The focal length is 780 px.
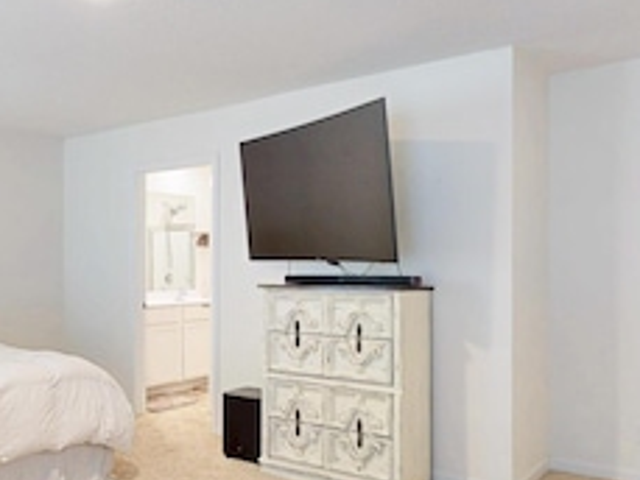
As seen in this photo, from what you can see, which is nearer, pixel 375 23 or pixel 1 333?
pixel 375 23

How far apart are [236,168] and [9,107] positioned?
61.3 inches

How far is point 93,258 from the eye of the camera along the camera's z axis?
594cm

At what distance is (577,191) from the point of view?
14.9 ft

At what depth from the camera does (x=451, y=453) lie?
13.7ft

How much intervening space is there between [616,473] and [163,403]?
3.33 metres

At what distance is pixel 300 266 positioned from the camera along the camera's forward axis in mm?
4815

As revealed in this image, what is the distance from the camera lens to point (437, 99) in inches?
167

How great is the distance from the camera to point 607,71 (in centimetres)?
447

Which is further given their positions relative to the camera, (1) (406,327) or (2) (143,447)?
(2) (143,447)

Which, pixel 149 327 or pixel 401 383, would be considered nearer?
pixel 401 383

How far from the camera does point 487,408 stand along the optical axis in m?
4.09

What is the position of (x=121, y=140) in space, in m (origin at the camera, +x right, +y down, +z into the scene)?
(-1.53, -0.75, 5.77)

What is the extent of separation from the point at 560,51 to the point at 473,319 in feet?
4.52

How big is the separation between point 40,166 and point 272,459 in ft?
10.3

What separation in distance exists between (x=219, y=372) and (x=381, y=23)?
8.68 ft

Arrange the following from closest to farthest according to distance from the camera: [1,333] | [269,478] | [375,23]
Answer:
[375,23], [269,478], [1,333]

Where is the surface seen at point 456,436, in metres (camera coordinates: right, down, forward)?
(0.66, 1.02, 4.18)

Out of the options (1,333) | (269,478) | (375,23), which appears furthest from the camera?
(1,333)

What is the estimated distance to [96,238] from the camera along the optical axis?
5924 mm

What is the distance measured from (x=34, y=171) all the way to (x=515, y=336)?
12.5ft

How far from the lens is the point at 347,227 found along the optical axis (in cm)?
410

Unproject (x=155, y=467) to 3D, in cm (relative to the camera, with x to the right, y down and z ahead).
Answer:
(-95, 129, 428)
